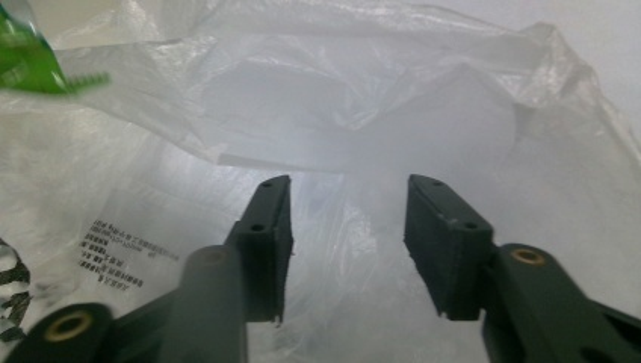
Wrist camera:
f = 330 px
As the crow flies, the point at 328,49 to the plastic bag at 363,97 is 4.9 cm.
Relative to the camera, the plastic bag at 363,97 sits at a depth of 19.0 cm.
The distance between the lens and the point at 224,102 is 21.4 cm.
